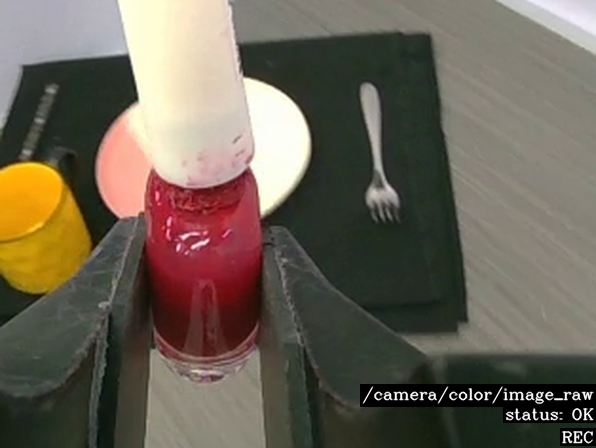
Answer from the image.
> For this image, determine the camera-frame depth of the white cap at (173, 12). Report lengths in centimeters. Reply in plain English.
I'd estimate 9.3 centimetres.
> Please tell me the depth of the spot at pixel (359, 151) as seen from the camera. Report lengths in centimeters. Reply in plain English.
The spot at pixel (359, 151) sits about 70.6 centimetres away.
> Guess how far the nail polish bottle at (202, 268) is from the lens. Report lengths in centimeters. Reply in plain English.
Its depth is about 11.8 centimetres.
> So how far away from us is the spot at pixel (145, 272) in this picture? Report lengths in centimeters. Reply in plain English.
The camera is 12.3 centimetres from the spot at pixel (145, 272).
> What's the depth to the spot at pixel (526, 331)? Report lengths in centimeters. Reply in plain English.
59.0 centimetres, roughly.
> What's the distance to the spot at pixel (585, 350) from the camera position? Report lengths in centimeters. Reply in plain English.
It's about 57.7 centimetres away.
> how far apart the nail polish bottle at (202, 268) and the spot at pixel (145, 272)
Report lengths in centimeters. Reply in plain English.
They're about 1.1 centimetres apart.
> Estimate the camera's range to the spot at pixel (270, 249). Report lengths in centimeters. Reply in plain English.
It's roughly 12.9 centimetres from the lens.
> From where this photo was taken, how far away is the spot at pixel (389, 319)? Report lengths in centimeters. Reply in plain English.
The spot at pixel (389, 319) sits about 59.9 centimetres away.
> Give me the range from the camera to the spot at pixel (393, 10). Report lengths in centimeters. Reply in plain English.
The depth is 84.3 centimetres.
